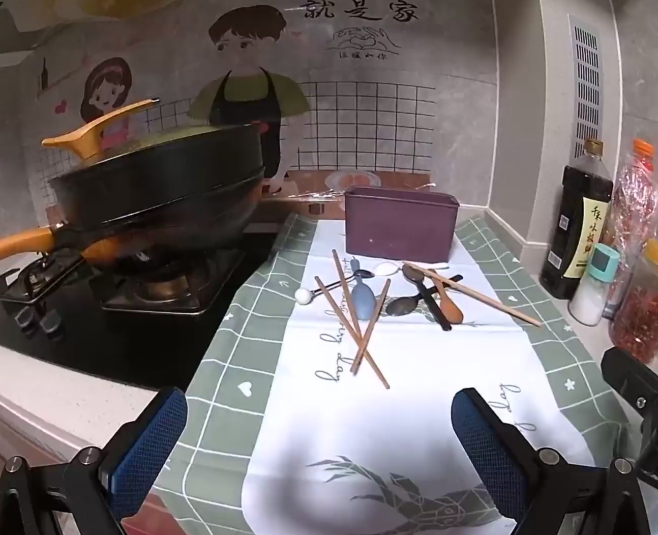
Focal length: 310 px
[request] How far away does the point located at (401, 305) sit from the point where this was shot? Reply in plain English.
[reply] Maybe 40.7 cm.
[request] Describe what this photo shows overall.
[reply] A two-jawed gripper with dark blue textured pads reaches over a kitchen counter covered by a green and white cloth. Chopsticks and several spoons lie scattered on the cloth in front of a purple box. A stove with stacked black pans is on the left, and bottles and jars stand on the right.
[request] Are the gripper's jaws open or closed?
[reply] The gripper's jaws are open.
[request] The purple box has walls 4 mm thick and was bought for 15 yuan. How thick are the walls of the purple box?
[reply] The walls of the purple box are 4 mm thick.
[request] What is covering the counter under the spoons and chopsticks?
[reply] A green and white cloth
